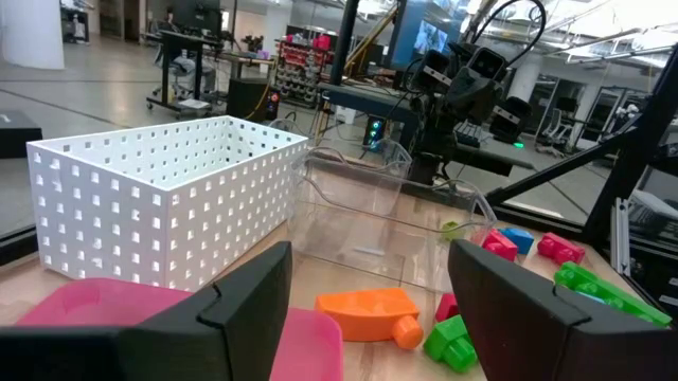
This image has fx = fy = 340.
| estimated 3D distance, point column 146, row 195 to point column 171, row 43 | 3.98 meters |
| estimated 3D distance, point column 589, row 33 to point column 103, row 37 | 6.32 meters |
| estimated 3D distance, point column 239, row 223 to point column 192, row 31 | 3.98 meters |
